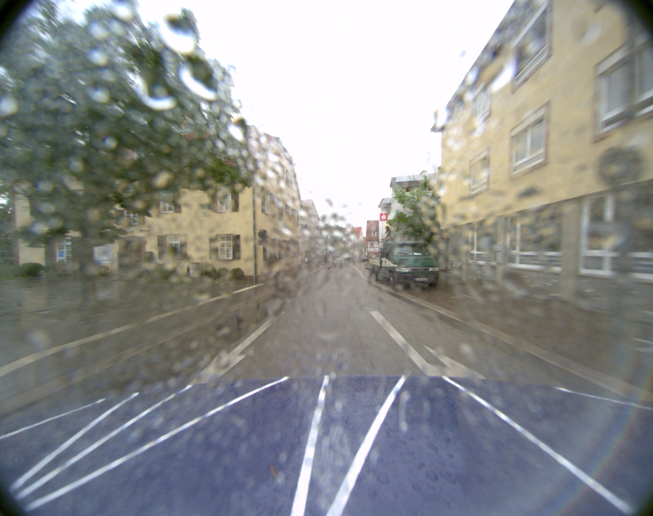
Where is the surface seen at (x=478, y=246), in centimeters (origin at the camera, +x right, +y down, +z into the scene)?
(795, -75, 1207)

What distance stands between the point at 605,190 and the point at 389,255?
26.5 ft

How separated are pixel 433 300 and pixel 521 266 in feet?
12.2

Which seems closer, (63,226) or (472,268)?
(63,226)

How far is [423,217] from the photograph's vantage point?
2228cm

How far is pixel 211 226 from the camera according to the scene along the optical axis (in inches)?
554

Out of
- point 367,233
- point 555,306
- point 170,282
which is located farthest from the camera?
point 367,233

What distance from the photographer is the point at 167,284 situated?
41.7 ft

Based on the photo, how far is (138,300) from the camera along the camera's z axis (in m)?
8.78

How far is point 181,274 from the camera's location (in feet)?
45.6

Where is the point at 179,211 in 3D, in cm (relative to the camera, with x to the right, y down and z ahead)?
(-915, -303, 1414)

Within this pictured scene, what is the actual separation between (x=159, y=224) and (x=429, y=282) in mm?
15844

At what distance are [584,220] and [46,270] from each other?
2514 centimetres

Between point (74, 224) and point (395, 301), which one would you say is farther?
point (395, 301)

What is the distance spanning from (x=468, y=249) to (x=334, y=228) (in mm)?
44381

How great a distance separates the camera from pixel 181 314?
22.9ft

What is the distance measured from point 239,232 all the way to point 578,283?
14.6 m

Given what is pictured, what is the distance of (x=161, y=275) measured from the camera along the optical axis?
13.3 metres

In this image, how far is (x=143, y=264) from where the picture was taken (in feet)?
47.9

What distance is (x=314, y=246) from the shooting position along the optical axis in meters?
52.8

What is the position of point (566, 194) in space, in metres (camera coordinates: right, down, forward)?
(6.82, -1.88, 6.55)

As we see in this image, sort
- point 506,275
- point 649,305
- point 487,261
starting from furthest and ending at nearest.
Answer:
point 487,261
point 506,275
point 649,305
